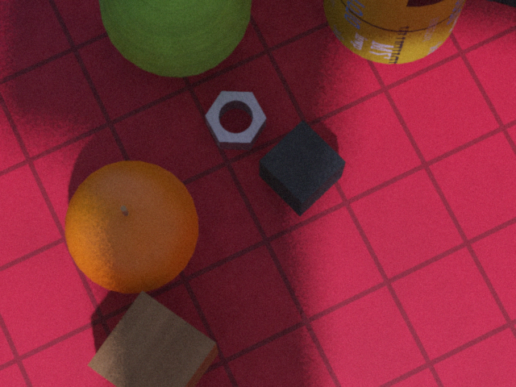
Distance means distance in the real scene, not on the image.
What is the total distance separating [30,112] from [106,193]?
90 millimetres

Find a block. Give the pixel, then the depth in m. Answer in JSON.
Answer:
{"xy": [301, 168], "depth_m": 0.577}

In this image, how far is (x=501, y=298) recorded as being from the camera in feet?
1.942

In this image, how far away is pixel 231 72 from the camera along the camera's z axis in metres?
0.618

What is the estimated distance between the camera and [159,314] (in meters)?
0.549

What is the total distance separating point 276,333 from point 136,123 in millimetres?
125

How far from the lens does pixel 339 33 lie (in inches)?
23.98

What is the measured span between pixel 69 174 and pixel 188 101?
0.069 metres

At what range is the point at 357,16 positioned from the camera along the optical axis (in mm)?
571

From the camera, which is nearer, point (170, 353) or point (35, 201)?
point (170, 353)

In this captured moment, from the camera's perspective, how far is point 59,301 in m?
0.591

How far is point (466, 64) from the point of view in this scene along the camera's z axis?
0.620 metres

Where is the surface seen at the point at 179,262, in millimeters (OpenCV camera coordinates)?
(-36, 31, 557)

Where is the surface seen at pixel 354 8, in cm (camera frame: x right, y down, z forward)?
(4.4, -8.5, 56.6)

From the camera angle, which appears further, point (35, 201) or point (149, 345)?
point (35, 201)

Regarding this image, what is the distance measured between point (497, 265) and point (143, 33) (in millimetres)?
202

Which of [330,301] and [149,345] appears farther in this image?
[330,301]

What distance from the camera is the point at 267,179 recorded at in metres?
0.596
